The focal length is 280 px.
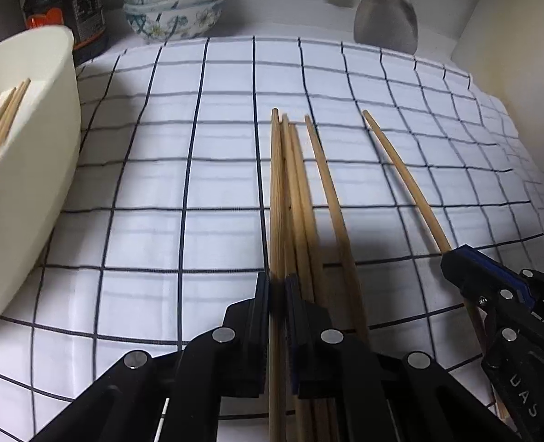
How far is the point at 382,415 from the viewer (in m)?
0.050

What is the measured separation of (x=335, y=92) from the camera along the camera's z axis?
24.0 centimetres

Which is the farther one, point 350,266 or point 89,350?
point 350,266

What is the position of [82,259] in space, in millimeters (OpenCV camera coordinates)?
(-111, 23, 137)

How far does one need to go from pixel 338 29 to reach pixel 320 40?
0.431ft

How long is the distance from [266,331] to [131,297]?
0.283 feet

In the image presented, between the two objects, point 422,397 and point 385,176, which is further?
point 385,176

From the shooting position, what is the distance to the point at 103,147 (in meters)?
0.178

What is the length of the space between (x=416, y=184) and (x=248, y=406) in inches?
7.42

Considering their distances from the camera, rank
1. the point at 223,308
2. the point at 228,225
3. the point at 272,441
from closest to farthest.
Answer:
1. the point at 272,441
2. the point at 223,308
3. the point at 228,225

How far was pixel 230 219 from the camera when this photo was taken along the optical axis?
163 mm

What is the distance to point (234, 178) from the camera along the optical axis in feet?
0.583

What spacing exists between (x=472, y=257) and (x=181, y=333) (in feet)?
0.509

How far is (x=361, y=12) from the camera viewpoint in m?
0.252

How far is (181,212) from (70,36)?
152mm

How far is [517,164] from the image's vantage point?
24.0cm

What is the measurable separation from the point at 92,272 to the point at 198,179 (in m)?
0.088

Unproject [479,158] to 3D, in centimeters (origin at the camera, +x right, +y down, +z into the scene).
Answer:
(21.0, -6.1, 22.3)

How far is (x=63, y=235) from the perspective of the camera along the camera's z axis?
14.2 centimetres

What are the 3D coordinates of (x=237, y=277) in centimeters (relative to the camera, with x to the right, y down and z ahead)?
(-1.8, 3.0, 14.7)

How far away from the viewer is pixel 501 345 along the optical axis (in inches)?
2.74

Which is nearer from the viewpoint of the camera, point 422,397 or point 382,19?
point 422,397

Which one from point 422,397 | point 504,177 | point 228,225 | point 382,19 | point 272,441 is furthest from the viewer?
point 382,19
